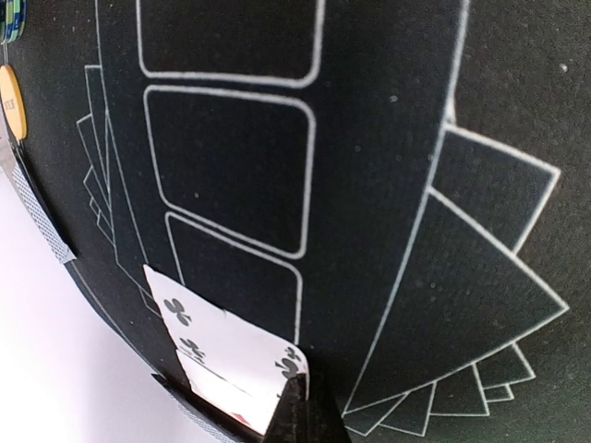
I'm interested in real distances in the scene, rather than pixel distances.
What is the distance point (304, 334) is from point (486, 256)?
0.05 metres

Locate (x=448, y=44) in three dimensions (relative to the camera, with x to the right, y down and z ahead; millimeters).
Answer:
(19, -24, 32)

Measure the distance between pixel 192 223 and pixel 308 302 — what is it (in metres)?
0.04

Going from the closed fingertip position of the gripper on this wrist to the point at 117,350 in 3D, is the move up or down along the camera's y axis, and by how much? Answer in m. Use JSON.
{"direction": "down", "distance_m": 0.067}

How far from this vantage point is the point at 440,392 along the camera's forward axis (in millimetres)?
67

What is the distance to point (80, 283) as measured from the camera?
214 mm

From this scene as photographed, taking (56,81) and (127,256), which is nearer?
(56,81)

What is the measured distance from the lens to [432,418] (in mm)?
75

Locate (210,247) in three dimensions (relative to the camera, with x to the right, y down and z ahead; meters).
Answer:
(-0.025, 0.005, 0.080)

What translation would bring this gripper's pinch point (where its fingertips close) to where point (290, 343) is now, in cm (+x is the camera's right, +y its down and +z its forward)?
(-0.5, -1.9, -0.7)

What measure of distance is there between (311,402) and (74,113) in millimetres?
122

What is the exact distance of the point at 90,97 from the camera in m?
0.08

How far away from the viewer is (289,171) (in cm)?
5.5

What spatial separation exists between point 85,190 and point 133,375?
0.23 metres

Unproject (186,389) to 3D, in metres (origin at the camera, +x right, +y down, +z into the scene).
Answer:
(-0.086, 0.117, 0.196)

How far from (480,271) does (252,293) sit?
0.06 m

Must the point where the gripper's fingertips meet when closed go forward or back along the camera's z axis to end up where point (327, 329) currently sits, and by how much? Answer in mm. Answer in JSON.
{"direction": "back", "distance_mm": 19}

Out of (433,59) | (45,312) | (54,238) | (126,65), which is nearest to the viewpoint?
(433,59)

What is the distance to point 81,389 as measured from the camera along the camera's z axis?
0.729ft

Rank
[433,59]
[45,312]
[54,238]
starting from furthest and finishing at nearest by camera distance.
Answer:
[45,312], [54,238], [433,59]

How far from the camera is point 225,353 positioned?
0.12 meters

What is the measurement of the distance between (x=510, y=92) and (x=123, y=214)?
0.12 meters

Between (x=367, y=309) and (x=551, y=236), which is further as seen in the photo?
(x=367, y=309)

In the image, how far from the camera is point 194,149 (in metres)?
0.06

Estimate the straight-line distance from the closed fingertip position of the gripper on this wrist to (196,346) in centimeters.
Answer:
6.1

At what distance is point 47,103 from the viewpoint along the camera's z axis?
0.09 meters
